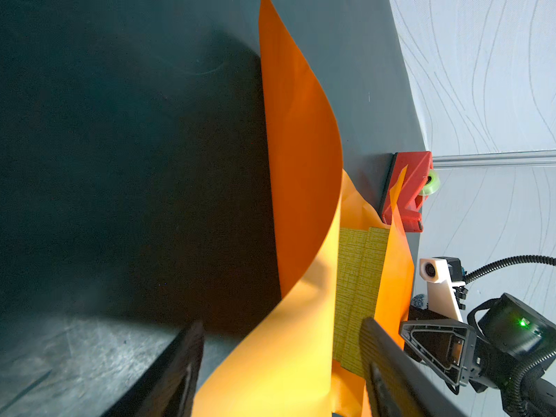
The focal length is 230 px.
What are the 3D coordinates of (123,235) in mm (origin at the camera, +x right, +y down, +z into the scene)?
(-80, 13, 123)

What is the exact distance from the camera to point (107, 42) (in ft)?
0.365

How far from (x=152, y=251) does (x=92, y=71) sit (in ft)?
0.289

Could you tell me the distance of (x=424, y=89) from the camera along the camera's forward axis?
0.584 meters

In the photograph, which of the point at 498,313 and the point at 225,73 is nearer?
the point at 225,73

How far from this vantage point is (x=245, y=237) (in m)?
0.186

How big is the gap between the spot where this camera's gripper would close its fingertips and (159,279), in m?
0.082

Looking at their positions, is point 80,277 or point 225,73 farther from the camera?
point 225,73

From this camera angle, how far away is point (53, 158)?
0.330 feet

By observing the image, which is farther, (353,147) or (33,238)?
(353,147)

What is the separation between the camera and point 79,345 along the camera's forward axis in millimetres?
113

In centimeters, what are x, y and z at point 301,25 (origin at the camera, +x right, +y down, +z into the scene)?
(2.2, -16.7, 22.2)

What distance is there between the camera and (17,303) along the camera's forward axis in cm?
9.6

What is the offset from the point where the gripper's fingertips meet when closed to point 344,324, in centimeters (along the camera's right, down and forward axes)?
(6.4, 5.7, 13.2)

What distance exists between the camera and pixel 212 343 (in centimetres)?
16.9

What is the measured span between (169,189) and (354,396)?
22.0cm

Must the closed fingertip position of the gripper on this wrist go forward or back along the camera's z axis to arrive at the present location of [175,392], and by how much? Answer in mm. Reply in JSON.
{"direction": "back", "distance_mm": 25}

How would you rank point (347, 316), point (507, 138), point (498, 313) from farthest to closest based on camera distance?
point (507, 138) → point (498, 313) → point (347, 316)

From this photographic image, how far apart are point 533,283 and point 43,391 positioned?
916 millimetres

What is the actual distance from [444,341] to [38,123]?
394mm

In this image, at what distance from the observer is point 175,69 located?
0.136 m

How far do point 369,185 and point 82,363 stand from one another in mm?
379

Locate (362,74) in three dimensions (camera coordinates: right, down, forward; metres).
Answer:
(0.126, -0.187, 0.340)

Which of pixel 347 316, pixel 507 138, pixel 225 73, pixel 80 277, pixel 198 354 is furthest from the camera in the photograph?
pixel 507 138

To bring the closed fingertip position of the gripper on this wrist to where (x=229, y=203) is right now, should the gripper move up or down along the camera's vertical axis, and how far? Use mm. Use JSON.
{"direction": "up", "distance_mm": 52}

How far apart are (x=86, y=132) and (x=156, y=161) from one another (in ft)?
0.106

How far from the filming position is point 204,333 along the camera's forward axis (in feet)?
0.536
